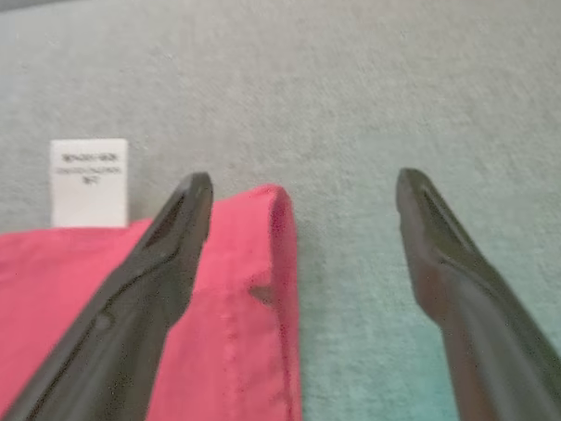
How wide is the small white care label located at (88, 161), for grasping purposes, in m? 0.026 meters
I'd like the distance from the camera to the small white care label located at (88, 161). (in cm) 16.4 centimeters
